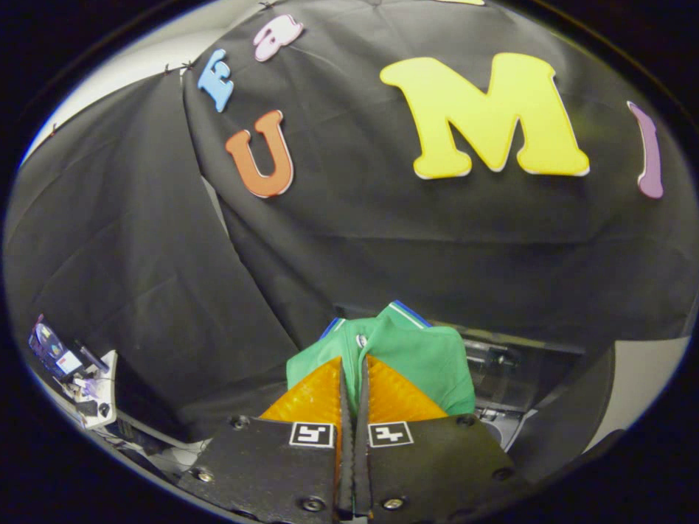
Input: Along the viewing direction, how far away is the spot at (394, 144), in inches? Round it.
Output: 18 in
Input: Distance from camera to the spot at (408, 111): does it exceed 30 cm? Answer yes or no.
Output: yes
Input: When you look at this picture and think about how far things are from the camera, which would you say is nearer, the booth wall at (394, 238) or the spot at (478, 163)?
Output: the spot at (478, 163)
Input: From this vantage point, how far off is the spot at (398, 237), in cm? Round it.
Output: 60 cm
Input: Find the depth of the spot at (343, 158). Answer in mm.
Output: 539 mm
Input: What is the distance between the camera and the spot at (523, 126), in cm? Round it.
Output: 27 cm
